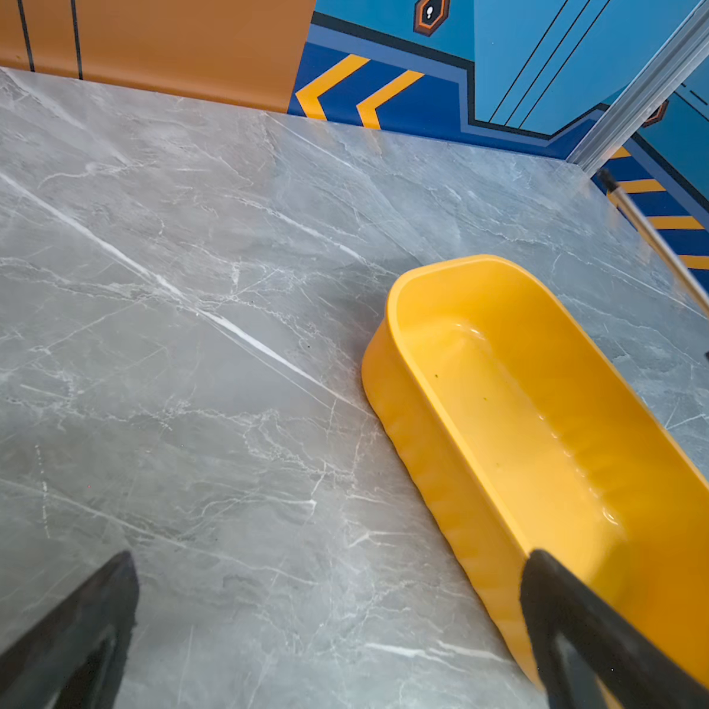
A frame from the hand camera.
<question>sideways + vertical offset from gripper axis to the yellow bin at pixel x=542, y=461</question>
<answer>Right by 15.6 cm; down by 11.5 cm.</answer>
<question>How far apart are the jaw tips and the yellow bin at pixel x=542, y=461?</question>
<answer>Approximately 25.6 cm.</answer>
